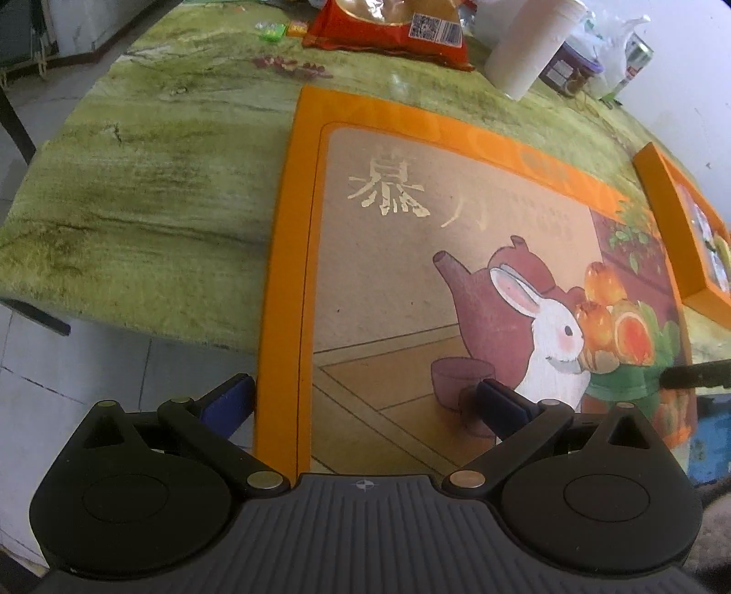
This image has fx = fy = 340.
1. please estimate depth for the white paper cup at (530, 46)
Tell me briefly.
Estimated at 25.7cm.
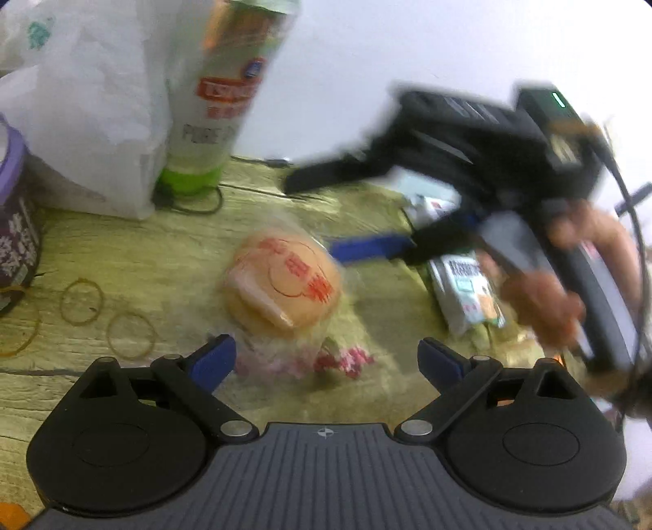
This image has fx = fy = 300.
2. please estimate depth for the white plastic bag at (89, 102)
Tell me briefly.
Estimated at 8.5cm.
